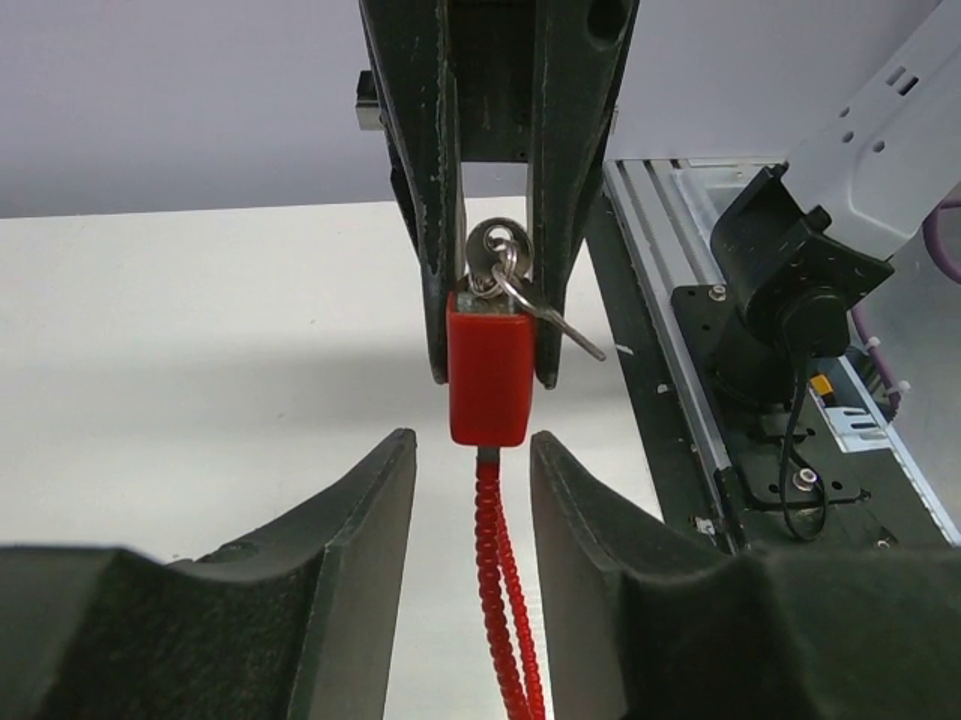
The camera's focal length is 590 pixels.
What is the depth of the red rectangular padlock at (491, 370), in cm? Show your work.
Real size ~ 3.1 cm
Endpoints: (491, 300), (491, 446)
Size in the image = 446 - 300 = 146 px
Depth = focal length * real size / size in the image = 590 * 3.1 / 146 = 12.5 cm
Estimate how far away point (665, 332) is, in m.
0.467
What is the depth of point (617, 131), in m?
0.607
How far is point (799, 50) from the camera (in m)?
0.551
